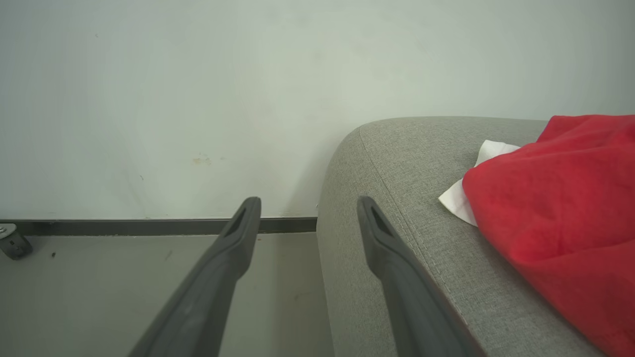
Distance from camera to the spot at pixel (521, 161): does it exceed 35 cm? No.
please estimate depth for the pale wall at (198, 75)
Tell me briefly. I'd say 37.5 cm.
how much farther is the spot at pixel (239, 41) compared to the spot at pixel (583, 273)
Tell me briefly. That's about 24.6 cm.
